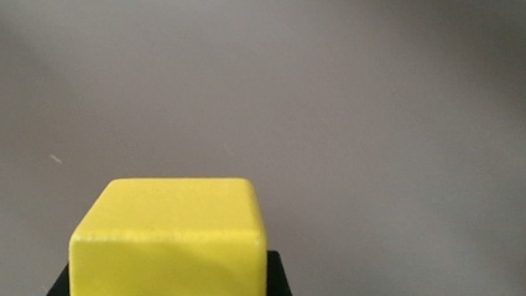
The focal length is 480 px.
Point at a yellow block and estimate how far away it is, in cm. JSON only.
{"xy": [168, 252], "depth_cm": 12.1}
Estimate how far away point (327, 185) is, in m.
0.489
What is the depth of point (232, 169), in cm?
50.1
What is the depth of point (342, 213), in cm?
48.9
